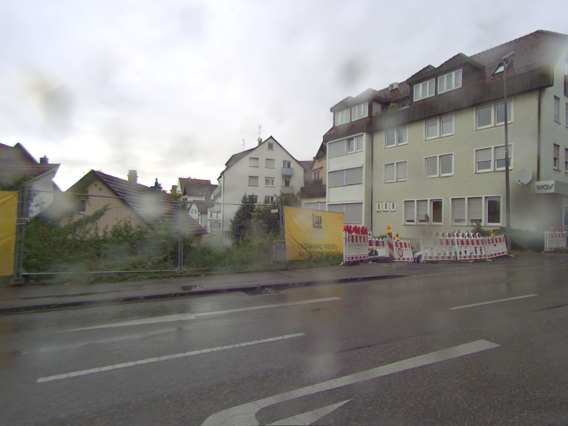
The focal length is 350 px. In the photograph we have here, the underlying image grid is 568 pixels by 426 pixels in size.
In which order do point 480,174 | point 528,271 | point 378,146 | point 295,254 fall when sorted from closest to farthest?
1. point 295,254
2. point 528,271
3. point 480,174
4. point 378,146

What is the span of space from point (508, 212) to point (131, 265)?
838 inches

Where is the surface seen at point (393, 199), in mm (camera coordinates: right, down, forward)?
(8827, -1053, 28024)

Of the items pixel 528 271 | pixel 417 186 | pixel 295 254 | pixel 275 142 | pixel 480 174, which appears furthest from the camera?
pixel 275 142

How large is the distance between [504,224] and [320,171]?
33.4 m

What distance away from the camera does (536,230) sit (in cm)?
1965

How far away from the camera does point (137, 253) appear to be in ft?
33.2

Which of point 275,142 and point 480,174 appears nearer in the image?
point 480,174

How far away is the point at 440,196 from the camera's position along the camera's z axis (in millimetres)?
24721

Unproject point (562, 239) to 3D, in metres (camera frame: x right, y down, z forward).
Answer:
(15.70, 1.45, 19.33)

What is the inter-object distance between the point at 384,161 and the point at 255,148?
27566 millimetres

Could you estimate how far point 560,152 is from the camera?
21.5 meters

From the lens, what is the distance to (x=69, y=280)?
8.12 metres

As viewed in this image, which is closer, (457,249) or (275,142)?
(457,249)

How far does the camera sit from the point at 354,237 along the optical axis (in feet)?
42.1

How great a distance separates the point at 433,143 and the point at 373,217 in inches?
297

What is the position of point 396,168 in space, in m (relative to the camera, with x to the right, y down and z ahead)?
(9.07, -3.48, 27.94)

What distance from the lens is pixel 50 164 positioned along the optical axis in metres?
28.2

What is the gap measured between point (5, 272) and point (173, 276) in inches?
137

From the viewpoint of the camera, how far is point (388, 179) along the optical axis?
2846cm

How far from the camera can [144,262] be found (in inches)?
375

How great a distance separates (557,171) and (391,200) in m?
10.9
